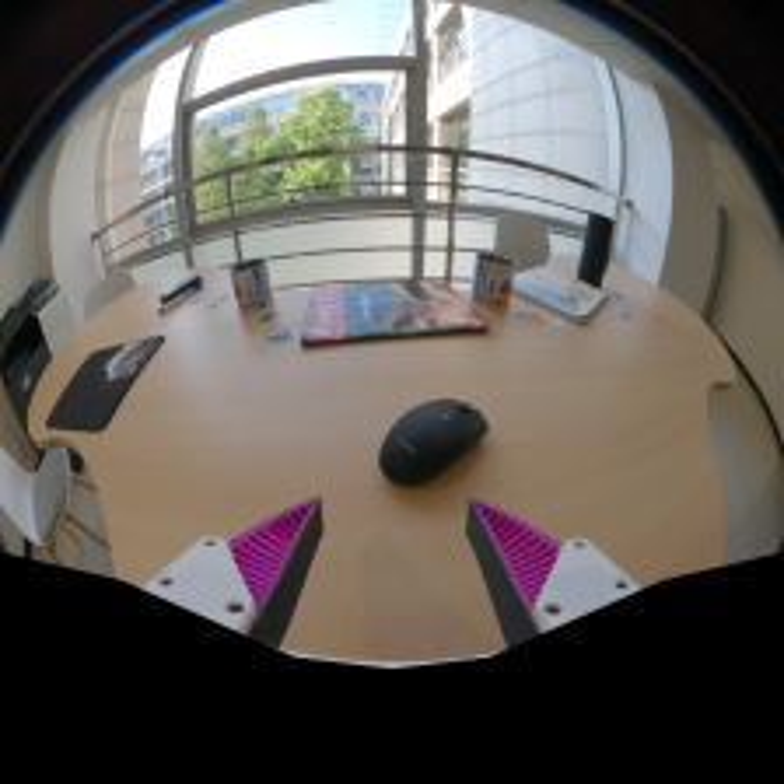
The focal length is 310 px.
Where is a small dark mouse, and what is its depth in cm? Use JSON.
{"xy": [432, 435], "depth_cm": 24.6}
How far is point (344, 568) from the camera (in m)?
0.195
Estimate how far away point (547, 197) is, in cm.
150.6
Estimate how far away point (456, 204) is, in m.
1.536
